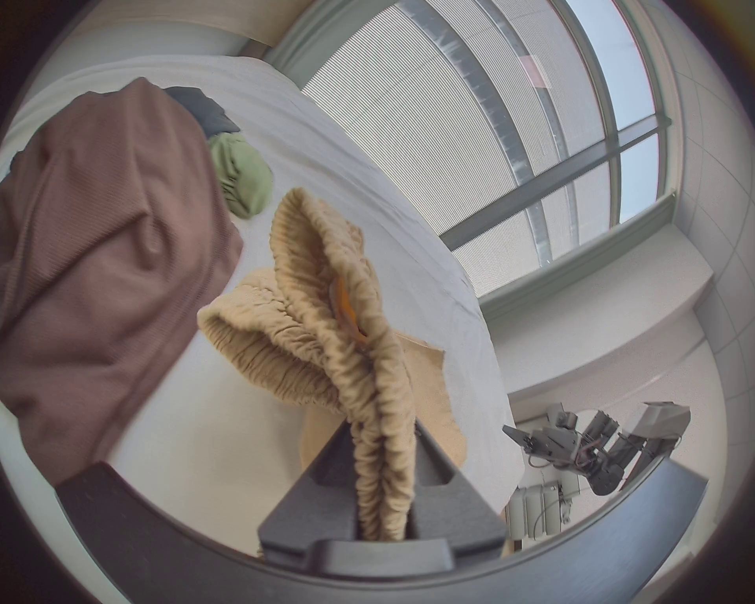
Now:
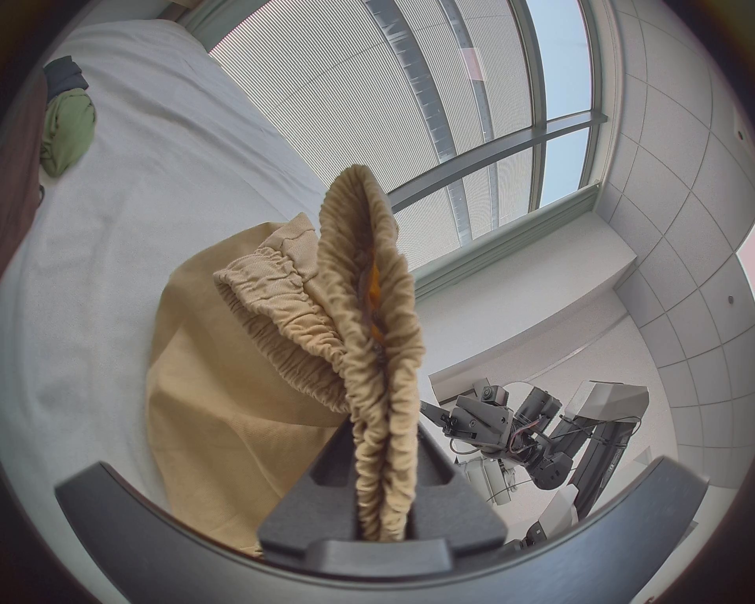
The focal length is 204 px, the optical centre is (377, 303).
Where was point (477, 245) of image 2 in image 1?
[557, 265]
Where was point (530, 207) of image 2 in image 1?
[611, 223]
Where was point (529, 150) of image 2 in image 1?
[605, 163]
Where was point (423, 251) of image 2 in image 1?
[505, 269]
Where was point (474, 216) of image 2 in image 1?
[554, 233]
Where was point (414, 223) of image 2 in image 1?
[496, 243]
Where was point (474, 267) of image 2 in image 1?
[555, 286]
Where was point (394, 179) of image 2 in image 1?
[477, 201]
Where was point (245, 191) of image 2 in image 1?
[378, 231]
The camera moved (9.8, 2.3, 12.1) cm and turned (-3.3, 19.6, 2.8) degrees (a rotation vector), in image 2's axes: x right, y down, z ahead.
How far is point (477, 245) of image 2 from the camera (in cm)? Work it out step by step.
In image 1: (557, 265)
Lens distortion: too large to triangulate
Estimated depth: about 175.1 cm
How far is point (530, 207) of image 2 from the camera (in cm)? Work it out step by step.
In image 1: (611, 223)
Lens distortion: too large to triangulate
Estimated depth: about 166.7 cm
